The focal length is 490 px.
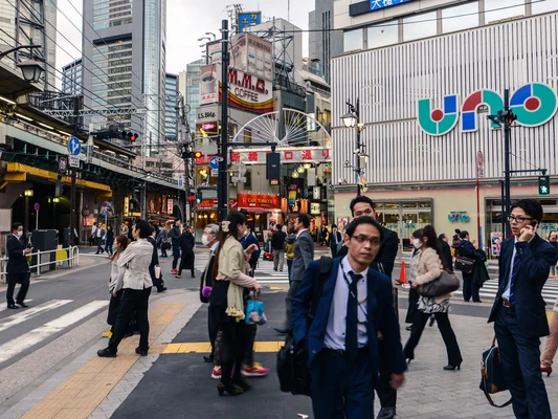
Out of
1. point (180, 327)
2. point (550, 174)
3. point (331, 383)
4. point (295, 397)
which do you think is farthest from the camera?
point (550, 174)

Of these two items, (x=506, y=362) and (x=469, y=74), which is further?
(x=469, y=74)

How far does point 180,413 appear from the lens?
465 centimetres

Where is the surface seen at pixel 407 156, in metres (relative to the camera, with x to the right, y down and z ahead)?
(8.29, -3.41, 31.84)

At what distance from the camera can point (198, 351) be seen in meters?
7.07

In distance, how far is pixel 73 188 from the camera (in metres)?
25.5

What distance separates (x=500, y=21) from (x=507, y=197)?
15.5 m

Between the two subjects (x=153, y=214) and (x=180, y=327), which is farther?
(x=153, y=214)

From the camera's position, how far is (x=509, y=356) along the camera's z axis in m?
4.14

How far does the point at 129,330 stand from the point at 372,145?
90.0 feet

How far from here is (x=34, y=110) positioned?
35.8 metres

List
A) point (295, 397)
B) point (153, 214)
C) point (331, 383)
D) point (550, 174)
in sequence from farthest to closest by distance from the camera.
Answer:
point (153, 214), point (550, 174), point (295, 397), point (331, 383)

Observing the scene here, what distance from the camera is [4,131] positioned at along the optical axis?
25.4 metres

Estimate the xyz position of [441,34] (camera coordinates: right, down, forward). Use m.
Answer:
(10.01, -10.83, 30.53)

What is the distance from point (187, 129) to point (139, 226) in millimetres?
31100

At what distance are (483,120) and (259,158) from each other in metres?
17.3

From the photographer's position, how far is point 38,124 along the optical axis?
36230 millimetres

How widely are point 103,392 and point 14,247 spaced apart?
693 cm

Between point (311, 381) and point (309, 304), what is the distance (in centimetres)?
48

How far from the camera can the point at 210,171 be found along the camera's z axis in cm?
4452

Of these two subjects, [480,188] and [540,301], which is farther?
[480,188]

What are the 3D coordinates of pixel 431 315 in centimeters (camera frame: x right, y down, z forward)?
(195, 135, 631)

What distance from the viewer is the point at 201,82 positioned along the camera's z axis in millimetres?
47085
